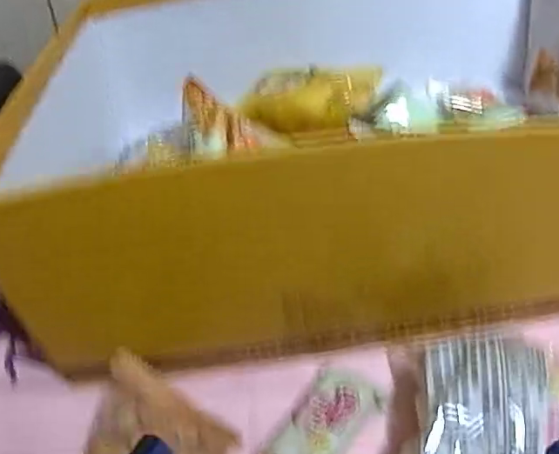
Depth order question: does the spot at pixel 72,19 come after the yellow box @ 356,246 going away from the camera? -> yes
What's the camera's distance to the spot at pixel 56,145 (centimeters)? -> about 27.1 cm
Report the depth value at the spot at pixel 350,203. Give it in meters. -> about 0.177 m
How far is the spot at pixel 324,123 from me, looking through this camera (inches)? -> about 12.1 in
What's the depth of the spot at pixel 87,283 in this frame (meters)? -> about 0.197 m
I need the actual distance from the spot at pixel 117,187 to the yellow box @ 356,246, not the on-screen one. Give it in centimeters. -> about 8.6 cm
